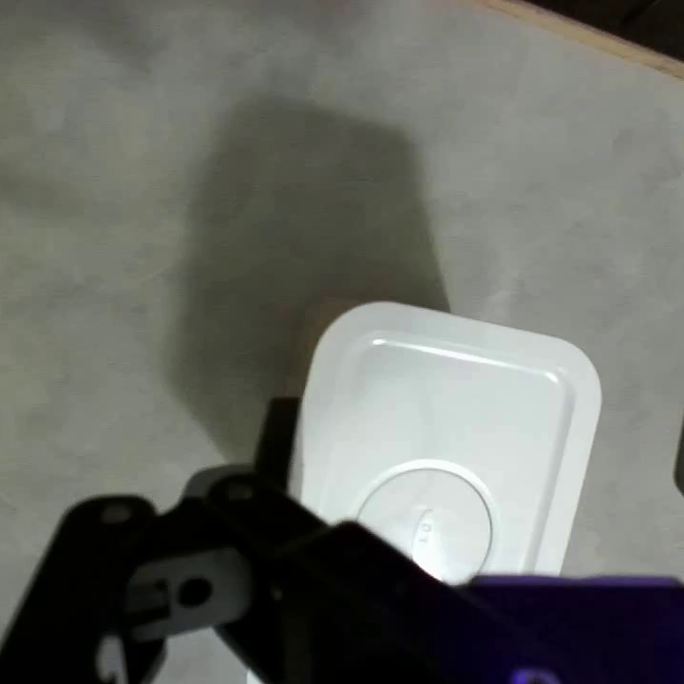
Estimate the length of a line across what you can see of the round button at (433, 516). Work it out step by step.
Real size ≈ 4.7 cm
Opposite edges: (386, 480), (487, 556)
Size in pixels = √((487 − 386)² + (556 − 480)²) = 126 px
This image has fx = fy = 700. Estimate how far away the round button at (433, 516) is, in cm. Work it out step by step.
Depth = focal length × real size / size in pixels = 700 × 4.7 / 126 = 26.1 cm
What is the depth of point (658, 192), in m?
0.413
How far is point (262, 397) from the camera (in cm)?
40.0
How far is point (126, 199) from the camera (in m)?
0.376
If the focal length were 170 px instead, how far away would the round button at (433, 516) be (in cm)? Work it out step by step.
Depth = focal length × real size / size in pixels = 170 × 4.7 / 126 = 6.3 cm
